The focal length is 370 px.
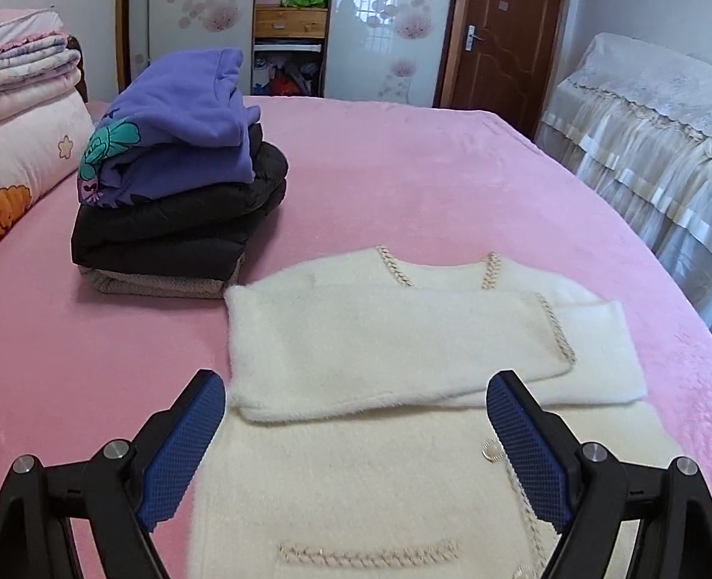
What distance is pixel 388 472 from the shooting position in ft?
0.97

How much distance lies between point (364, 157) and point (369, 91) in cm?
141.2

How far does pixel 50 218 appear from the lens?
0.56 metres

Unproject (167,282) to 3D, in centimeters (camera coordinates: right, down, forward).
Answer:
(-24.6, -0.8, 43.4)

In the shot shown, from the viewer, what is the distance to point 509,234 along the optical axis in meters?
0.64

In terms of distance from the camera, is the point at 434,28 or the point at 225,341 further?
the point at 434,28

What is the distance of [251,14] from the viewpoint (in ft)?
5.26

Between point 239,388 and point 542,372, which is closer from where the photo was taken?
point 239,388

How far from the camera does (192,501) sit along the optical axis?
0.25 metres

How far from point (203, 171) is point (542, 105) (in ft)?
10.36

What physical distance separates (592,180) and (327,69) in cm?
157.4

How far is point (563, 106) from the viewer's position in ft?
5.25

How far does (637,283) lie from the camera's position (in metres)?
0.57

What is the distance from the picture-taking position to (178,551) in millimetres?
218

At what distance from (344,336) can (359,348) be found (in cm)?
2.3

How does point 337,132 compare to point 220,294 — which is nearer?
point 220,294

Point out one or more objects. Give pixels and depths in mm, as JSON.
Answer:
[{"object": "cream cardigan", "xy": [372, 475], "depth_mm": 293}, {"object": "bed", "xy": [413, 183], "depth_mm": 772}]

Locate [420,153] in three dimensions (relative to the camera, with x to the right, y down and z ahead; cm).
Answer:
(17.5, -36.9, 93.8)
